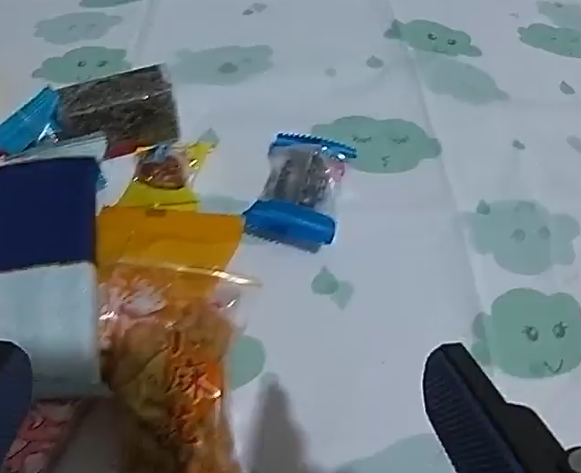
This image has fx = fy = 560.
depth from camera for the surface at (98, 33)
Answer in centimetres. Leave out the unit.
35.7
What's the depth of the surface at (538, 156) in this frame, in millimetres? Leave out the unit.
293
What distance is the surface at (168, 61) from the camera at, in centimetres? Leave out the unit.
33.5
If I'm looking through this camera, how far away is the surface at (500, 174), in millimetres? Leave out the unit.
284
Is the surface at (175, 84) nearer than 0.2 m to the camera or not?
nope
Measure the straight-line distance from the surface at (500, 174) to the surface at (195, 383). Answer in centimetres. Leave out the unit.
19.6
